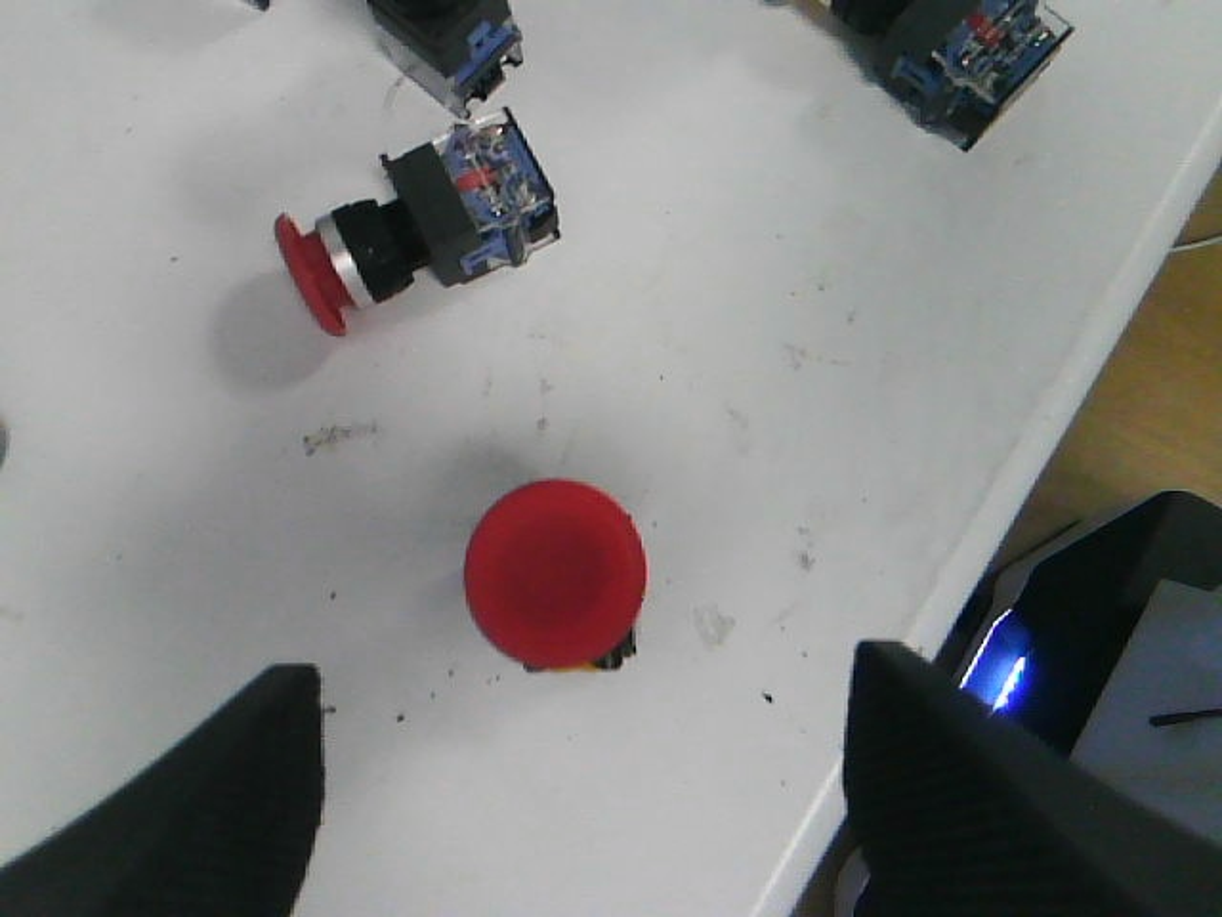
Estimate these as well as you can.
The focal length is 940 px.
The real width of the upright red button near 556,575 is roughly 3.7 centimetres.
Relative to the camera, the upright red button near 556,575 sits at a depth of 19.2 centimetres.
